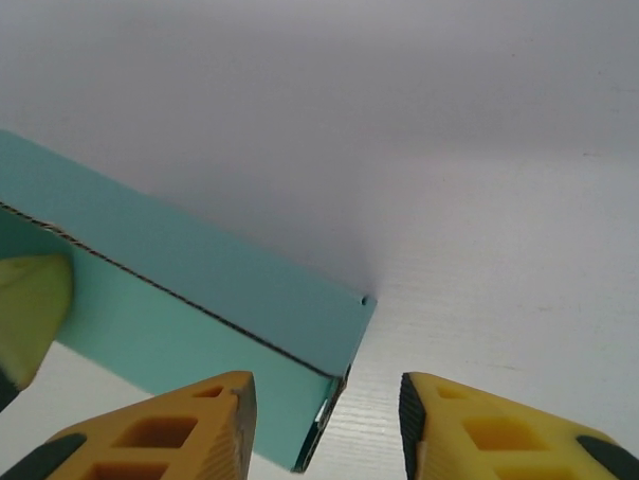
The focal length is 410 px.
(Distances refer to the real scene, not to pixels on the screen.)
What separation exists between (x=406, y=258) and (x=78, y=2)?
0.815ft

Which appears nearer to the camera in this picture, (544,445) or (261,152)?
(544,445)

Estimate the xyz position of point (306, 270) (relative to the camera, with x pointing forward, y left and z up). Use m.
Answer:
(0.230, 0.007, -0.017)

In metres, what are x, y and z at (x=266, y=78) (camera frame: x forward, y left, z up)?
(0.230, 0.030, 0.090)

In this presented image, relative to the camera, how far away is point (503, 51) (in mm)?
204

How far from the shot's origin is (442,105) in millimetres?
212

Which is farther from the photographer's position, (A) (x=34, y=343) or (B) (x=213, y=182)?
(B) (x=213, y=182)

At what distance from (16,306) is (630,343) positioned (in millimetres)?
260

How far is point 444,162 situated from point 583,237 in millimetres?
78

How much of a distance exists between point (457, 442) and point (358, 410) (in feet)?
0.585

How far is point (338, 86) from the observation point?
0.729 ft

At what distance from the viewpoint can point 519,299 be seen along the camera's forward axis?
209 millimetres

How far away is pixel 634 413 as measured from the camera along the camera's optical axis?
201 millimetres

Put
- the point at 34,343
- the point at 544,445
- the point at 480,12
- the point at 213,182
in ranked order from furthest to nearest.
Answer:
1. the point at 213,182
2. the point at 480,12
3. the point at 34,343
4. the point at 544,445

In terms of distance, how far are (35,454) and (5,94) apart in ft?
0.940

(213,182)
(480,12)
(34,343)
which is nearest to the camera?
(34,343)

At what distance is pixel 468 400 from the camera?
76 millimetres

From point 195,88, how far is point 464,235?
0.565 feet

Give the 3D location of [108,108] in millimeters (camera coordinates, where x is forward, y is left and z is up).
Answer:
(251, 128, 80)

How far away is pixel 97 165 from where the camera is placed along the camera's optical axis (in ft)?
0.835

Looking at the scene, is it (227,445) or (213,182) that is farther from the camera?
(213,182)

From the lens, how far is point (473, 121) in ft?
0.686

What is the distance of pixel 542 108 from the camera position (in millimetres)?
202
